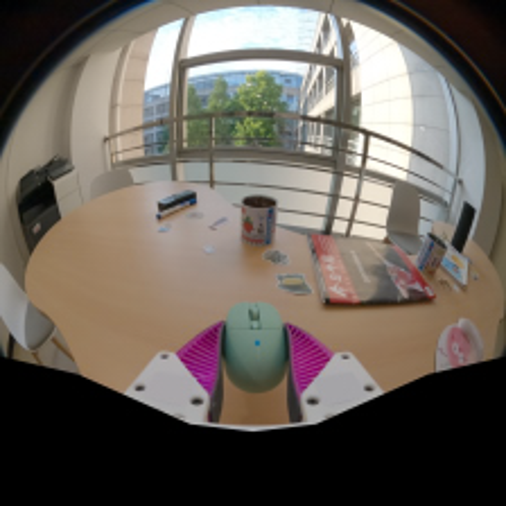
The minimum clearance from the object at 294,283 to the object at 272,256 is 36 mm.
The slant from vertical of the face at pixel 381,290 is 89 deg.
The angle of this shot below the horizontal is 35 deg.
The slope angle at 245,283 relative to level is 0 deg.
